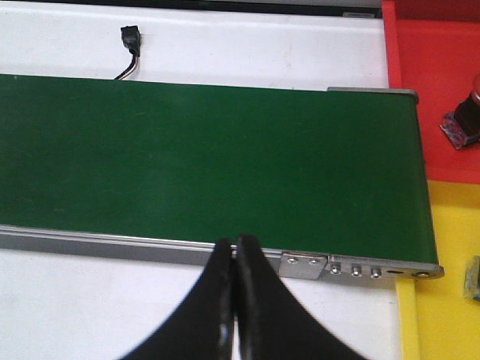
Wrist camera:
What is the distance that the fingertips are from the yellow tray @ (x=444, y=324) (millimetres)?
Approximately 277 mm
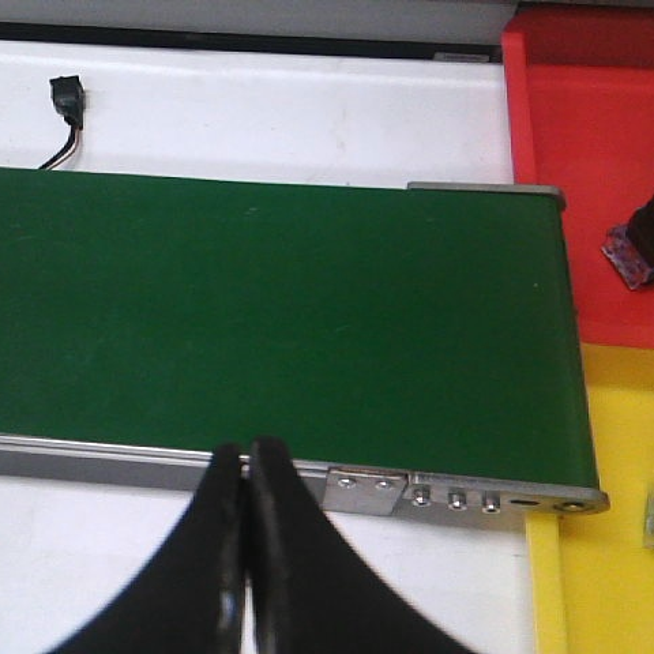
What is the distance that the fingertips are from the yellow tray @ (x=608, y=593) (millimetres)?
Approximately 277 mm
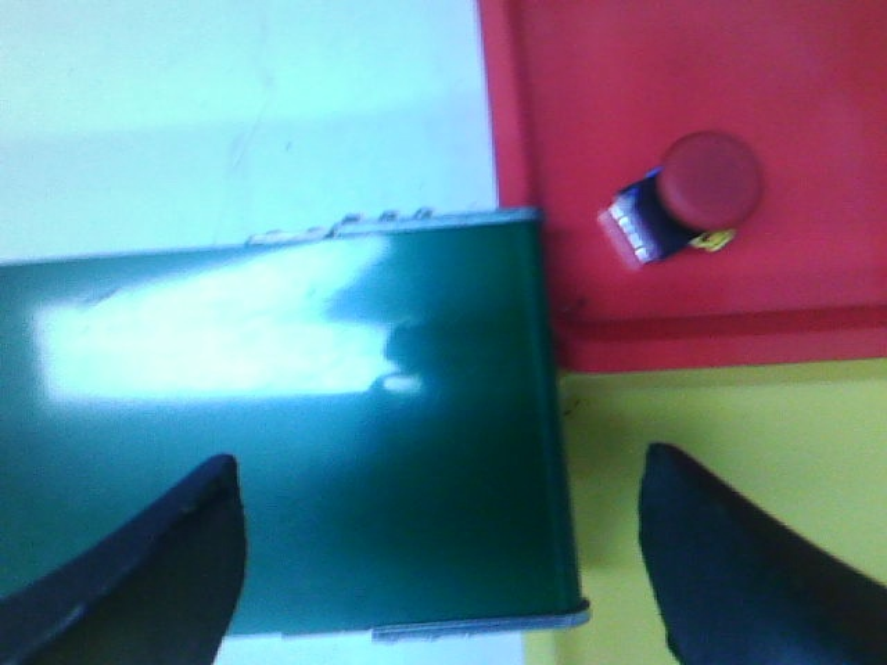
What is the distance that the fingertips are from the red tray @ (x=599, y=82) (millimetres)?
Approximately 275 mm
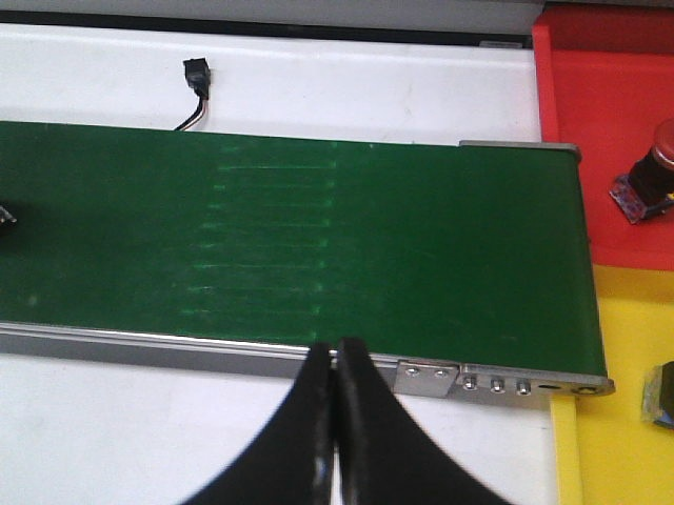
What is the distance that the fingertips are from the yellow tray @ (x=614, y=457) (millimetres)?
Approximately 279 mm
